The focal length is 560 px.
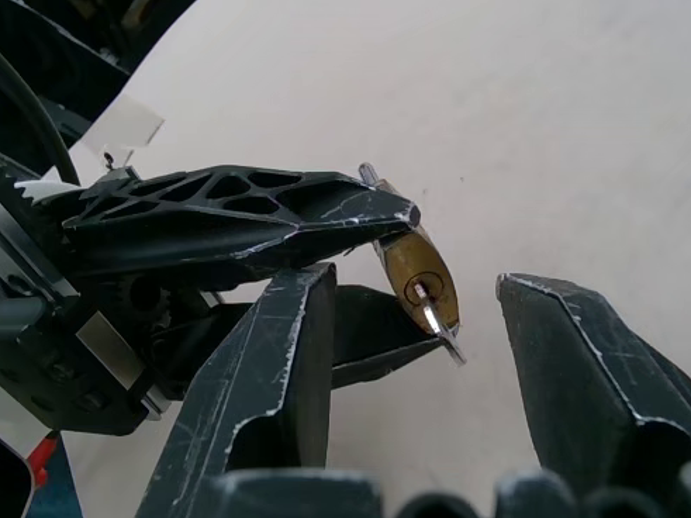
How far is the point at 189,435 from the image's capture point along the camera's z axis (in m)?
0.064

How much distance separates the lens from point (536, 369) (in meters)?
0.086

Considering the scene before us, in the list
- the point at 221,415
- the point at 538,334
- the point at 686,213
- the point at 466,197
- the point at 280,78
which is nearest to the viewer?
the point at 221,415

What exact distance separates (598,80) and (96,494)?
0.290 meters

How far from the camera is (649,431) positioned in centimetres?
6.1

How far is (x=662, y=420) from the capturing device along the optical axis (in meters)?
0.060

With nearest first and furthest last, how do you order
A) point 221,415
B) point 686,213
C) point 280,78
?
point 221,415 → point 686,213 → point 280,78

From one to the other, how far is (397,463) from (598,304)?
126mm

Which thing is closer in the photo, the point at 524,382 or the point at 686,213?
the point at 524,382

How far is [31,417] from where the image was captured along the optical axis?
0.449 feet

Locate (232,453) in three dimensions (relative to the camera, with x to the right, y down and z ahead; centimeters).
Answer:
(-1.2, 2.1, 6.1)

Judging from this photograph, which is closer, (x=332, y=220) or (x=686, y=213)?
(x=332, y=220)

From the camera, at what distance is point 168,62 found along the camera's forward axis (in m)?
0.514

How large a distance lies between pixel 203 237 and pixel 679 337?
0.445 feet

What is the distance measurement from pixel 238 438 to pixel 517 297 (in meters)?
0.059

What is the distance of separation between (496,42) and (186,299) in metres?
0.208

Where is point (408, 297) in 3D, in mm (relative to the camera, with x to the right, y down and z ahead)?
(12, 7, 108)

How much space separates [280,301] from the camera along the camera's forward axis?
0.089 meters

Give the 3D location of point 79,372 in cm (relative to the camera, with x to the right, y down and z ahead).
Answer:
(-5.5, 2.3, 11.8)

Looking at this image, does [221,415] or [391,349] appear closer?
[221,415]

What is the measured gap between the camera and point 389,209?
97 millimetres

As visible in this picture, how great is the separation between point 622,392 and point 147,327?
0.107 m

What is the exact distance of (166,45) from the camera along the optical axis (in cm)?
53.9
